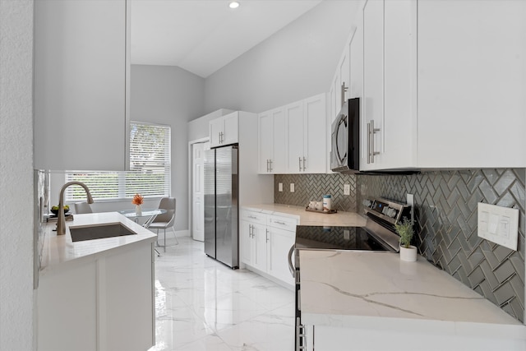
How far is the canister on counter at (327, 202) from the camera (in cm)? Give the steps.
Edge pixels: (327, 194), (327, 210)
Real span ≈ 18.0 cm
Span in pixels = 210 - 194 = 16 px
Focal length ≈ 290 px
Distance = focal length * real span / span in pixels = 290 * 18.0 / 16 = 326.2 cm
